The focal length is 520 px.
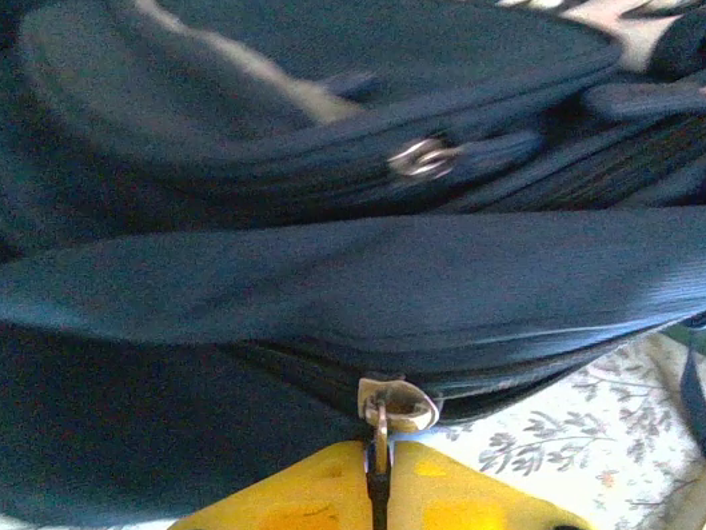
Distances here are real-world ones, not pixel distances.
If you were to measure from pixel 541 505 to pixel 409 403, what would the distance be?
0.033 m

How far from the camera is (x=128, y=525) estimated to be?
0.202 meters

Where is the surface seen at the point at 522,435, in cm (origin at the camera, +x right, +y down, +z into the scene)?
(9.9, 10.0, 29.6)

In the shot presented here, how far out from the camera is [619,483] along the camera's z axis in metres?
0.307

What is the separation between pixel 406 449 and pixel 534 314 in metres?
0.034

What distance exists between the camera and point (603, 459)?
31.1 cm

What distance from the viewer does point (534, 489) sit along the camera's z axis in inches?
11.14

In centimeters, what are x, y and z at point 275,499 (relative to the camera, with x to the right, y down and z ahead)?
(-1.1, 3.3, 7.1)

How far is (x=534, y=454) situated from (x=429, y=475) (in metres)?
0.249

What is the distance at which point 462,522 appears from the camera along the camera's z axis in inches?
2.78

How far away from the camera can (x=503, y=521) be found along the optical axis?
6.5 cm

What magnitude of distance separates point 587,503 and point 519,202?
24.5 centimetres

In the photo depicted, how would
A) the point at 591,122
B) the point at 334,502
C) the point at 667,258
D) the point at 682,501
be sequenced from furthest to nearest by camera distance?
1. the point at 682,501
2. the point at 591,122
3. the point at 667,258
4. the point at 334,502

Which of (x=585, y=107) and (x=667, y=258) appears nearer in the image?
(x=667, y=258)

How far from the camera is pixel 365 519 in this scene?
6.5cm

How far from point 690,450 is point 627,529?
0.296 ft

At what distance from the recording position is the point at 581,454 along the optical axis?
0.306 m

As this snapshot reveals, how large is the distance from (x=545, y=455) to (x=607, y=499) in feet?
0.161

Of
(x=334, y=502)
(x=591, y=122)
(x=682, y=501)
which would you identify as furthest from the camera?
(x=682, y=501)

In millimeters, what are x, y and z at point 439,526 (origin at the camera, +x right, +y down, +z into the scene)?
(12, 36, 69)

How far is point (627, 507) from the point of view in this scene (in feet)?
0.988
